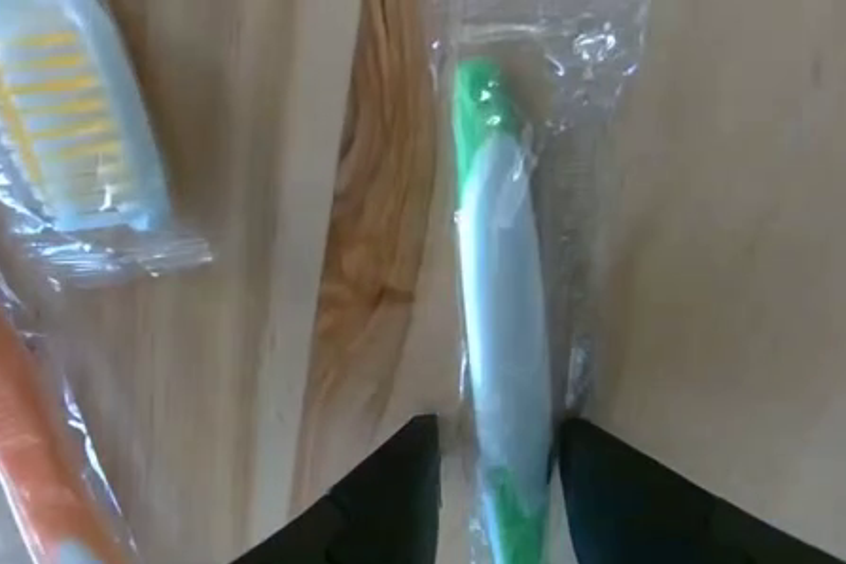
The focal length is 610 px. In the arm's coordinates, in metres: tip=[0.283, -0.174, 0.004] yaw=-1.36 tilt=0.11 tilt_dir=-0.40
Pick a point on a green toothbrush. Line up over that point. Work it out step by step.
Green toothbrush: at (504, 396)
Spot straight below the gripper: (499, 451)
Error right in the image ≈ -0.001 m
Error up in the image ≈ 0.015 m
Image right, in the arm's axes = (cos(yaw), sin(yaw)) = (cos(-1.36), sin(-1.36)) = (0.209, -0.978)
Image up, in the arm's axes = (-sin(yaw), cos(yaw)) = (0.978, 0.209)
Move = error right * image right + error up * image up = -0.001 * (0.209, -0.978) + 0.015 * (0.978, 0.209) = (0.014, 0.004) m
New position = tip + move = (0.283, -0.174) + (0.014, 0.004) = (0.297, -0.170) m
Length of the move = sqrt(0.014^2 + 0.004^2) = 0.015 m
Lined up already (within 0.02 m)? 0.015 < 0.02, so yes
